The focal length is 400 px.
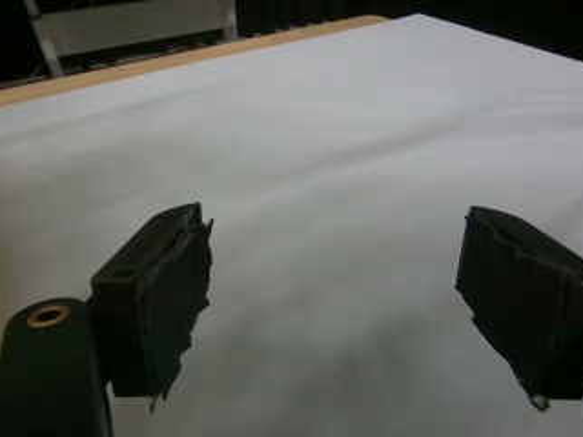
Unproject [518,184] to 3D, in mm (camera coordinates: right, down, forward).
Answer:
(169, -25, 292)

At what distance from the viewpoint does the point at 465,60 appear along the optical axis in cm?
48.3

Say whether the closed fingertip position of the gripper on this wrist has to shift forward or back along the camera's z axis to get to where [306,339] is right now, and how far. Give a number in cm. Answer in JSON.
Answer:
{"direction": "forward", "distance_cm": 8.0}

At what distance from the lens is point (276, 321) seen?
7.93 inches

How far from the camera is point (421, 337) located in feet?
0.638

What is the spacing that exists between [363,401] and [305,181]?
0.163 meters

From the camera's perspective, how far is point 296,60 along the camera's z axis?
1.558ft

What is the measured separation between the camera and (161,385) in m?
0.074

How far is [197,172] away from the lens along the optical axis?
0.298 meters

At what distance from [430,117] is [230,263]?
0.818 ft

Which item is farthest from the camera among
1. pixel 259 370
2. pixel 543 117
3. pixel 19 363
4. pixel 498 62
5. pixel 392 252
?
pixel 498 62

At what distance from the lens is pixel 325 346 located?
0.626ft

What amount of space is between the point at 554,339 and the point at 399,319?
5.40 inches

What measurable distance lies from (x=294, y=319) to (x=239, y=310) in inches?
1.13

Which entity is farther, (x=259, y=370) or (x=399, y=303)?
(x=399, y=303)

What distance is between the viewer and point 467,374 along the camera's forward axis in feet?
0.593

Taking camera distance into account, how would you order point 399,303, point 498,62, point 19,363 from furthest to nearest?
1. point 498,62
2. point 399,303
3. point 19,363

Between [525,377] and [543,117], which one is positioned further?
[543,117]

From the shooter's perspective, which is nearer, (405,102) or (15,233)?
(15,233)

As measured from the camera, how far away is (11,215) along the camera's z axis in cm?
25.8

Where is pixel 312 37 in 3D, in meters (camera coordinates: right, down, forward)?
(0.030, -0.257, 0.560)

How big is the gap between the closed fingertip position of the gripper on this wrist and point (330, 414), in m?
0.093

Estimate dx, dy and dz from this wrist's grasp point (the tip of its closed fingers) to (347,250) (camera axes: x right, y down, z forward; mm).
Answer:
(22, 12, 126)

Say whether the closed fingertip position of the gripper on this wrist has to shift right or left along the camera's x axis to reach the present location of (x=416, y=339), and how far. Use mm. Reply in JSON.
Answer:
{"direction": "right", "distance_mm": 50}

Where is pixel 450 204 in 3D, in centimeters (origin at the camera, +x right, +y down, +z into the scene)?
(11.1, -1.0, 27.4)

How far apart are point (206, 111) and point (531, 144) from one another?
290 millimetres

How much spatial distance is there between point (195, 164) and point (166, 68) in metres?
0.217
